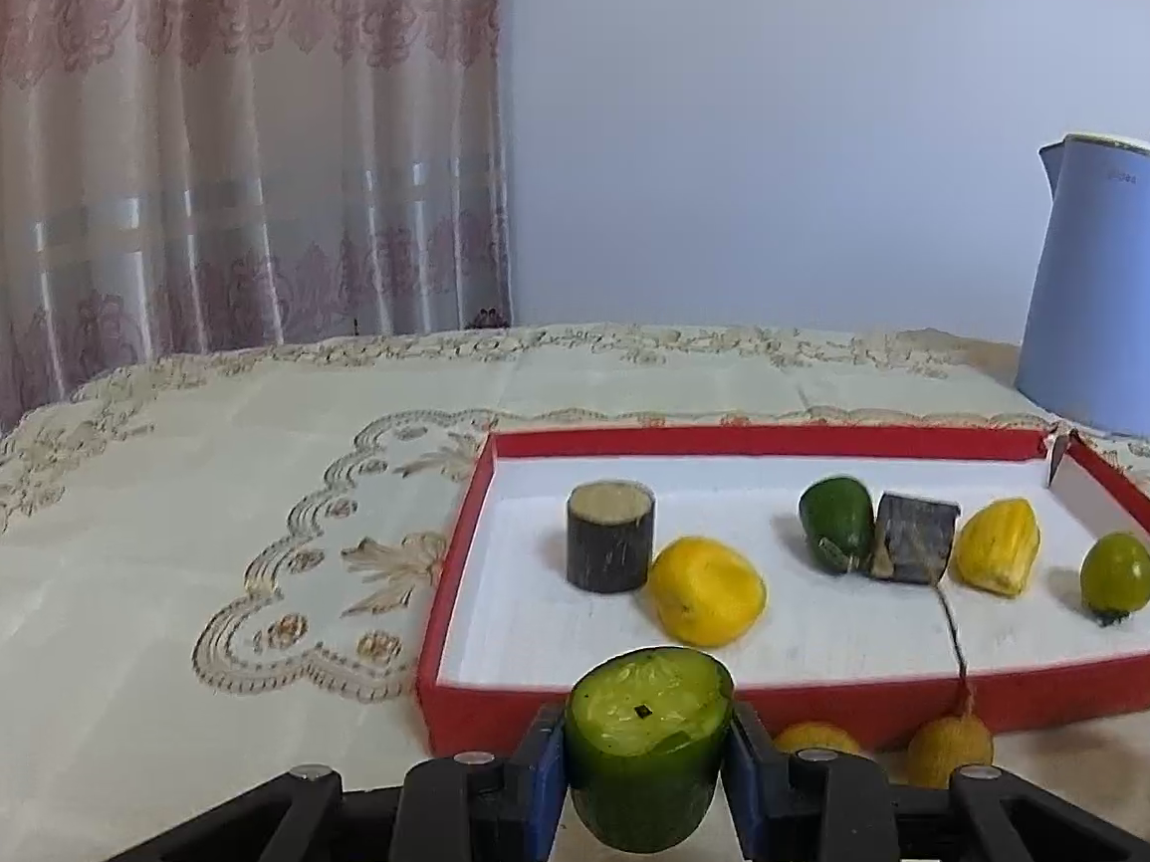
To pick up the dark sugarcane stub, how wide is it across? Tell me briefly.
=> Just about 1.3in.
I'm wondering whether the dark green fruit is less wide than 2.4in. True or false?
=> true
Is the tabletop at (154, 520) nearer to the camera than the dark green fruit, or the other way round? Answer in a sentence.
=> The dark green fruit is nearer.
Which is farther away in this picture, the dark sugarcane stub or the red tray? Answer in a sentence.
=> My answer is the dark sugarcane stub.
